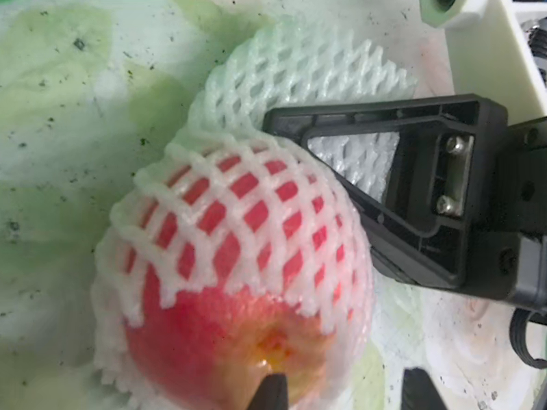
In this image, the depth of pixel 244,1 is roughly 7.5 inches.
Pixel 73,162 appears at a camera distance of 5.7 inches.
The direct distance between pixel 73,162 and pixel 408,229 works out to 4.1 inches.
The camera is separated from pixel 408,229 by 6.1 inches.
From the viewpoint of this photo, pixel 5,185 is 5.3 inches away.
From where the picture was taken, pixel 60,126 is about 5.6 inches away.
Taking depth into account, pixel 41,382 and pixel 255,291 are 2.6 inches apart.
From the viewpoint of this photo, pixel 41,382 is 5.3 inches away.
